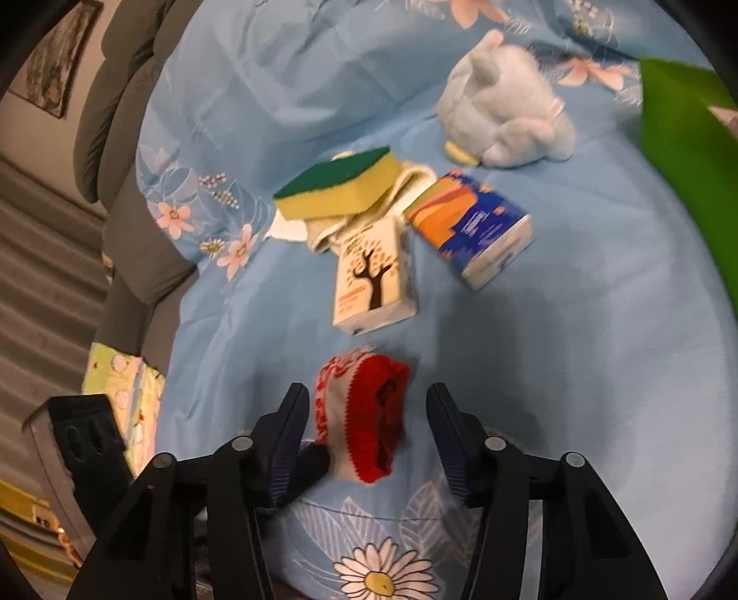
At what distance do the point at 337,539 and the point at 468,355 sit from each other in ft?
0.480

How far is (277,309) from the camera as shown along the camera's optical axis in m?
0.289

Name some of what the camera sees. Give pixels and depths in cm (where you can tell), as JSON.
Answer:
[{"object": "pale blue plush toy", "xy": [507, 111], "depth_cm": 12.3}, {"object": "yellow-green sponge", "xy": [341, 189], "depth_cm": 18.2}, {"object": "green container", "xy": [682, 153]}, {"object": "sock", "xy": [364, 415], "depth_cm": 13.3}, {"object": "tree-print tissue pack", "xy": [373, 282], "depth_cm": 17.8}]

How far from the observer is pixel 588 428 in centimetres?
9.3

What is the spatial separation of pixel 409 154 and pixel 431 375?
0.723 feet

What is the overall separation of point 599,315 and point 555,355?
0.032 metres

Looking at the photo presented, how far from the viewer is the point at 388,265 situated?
0.176m

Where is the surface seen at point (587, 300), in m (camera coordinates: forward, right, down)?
(0.113, 0.112, -0.008)

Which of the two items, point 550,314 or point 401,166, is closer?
point 550,314

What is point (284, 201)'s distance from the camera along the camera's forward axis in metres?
0.220

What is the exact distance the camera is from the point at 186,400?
35.8cm

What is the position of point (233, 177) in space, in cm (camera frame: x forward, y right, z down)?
(39.6, -22.3, -22.9)

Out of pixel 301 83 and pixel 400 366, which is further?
pixel 301 83

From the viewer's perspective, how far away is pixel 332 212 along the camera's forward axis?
0.672 ft

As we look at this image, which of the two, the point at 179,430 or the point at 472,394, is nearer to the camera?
the point at 472,394

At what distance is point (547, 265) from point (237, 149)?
1.404 feet

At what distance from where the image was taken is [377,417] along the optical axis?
13.5 cm

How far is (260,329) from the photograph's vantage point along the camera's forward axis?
29.5 cm
